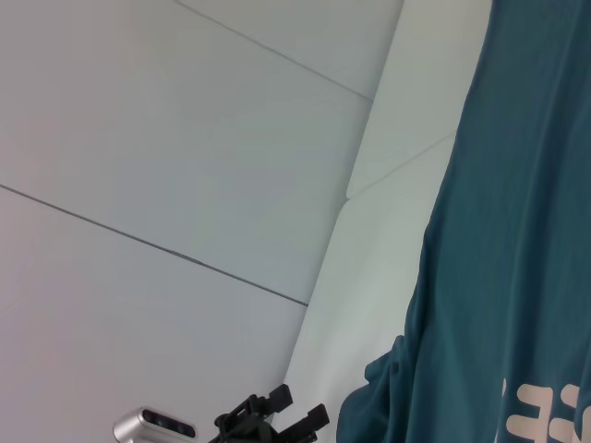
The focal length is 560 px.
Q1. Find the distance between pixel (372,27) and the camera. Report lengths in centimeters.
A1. Close to 105.1 centimeters.

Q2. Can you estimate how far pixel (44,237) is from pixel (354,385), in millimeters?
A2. About 501 millimeters.

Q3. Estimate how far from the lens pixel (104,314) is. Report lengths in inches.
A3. The camera is 32.2 inches from pixel (104,314).

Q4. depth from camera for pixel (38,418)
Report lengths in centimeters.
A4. I'd estimate 76.8 centimeters.

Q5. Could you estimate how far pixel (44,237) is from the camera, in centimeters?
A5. The camera is 82.0 centimeters from pixel (44,237).

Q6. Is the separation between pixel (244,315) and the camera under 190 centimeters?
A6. yes

